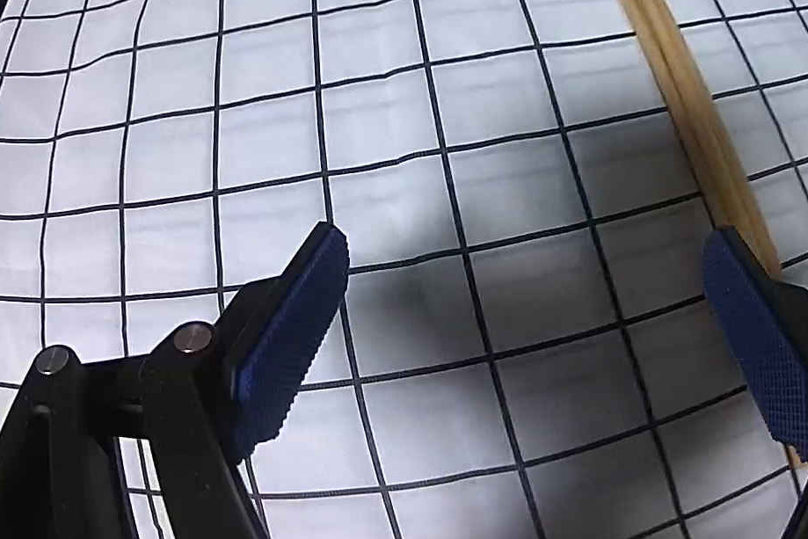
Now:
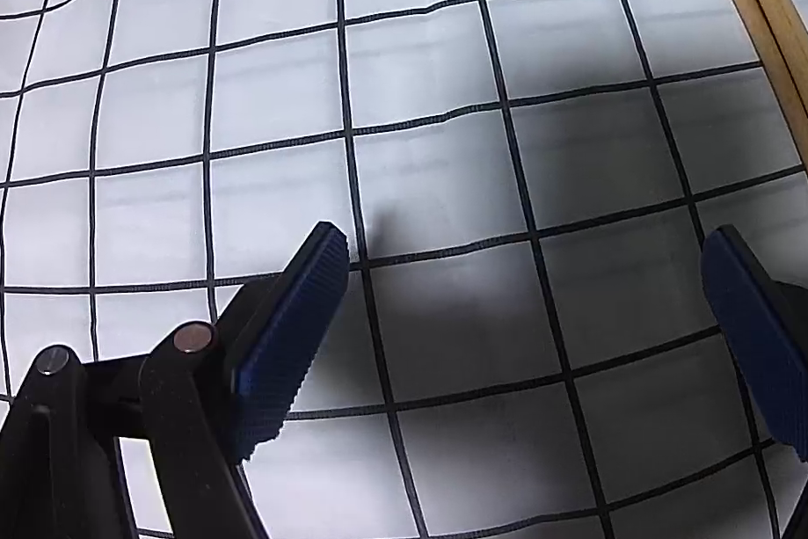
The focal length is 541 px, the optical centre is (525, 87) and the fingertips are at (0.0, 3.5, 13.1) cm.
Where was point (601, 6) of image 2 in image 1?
[525, 69]
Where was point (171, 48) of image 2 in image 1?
[184, 106]
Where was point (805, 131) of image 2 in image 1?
[701, 164]
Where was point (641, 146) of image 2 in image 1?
[555, 180]
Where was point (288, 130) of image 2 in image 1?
[279, 172]
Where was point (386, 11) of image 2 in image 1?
[354, 77]
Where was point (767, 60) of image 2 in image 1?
[672, 105]
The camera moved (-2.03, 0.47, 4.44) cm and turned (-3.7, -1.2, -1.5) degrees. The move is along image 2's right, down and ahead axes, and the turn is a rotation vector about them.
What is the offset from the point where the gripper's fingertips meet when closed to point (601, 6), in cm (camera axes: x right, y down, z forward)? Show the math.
In image 1: (525, 69)
Lens distortion: small
Corrected for the turn = (525, 69) rotated by (3.7, 1.2, 1.5) degrees = (537, 34)
Shift in x = 537 - 601 = -64 px
Pixels from centre = 537 - 525 = 12 px
Depth = (focal length · move right - pixels from centre · move ahead) / shift = (541 · (-2.03) - 12 · 4.44) / (-64) = (-1098.23 - 53.28) / (-64) = -1151.51 / (-64) = 18.0 cm
Right of the camera = (x - centre x) · depth / focal length = (601 - 525) · 18.0 / 541 = 2.5 cm
Down from the camera = (y - centre y) · depth / focal length = (6 - 87) · 18.0 / 541 = -2.7 cm
Offset = (right, down, depth) - fingertips = (2.5, -2.7, 18.0) - (0.0, 3.5, 13.1) = (2.5, -6.2, 4.9) cm
Is that point where the fingertips would close? no
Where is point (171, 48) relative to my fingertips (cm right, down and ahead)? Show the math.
In image 1: (184, 106)
Lens distortion: too large to triangulate
Depth ≈ 15.9 cm
Right of the camera ≈ -12.3 cm
Down from the camera ≈ -1.3 cm
Offset = (right, down, depth) - fingertips = (-12.3, -1.3, 15.9) - (0.0, 3.5, 13.1) = (-12.3, -4.8, 2.8) cm
Is that point where the fingertips would close? no
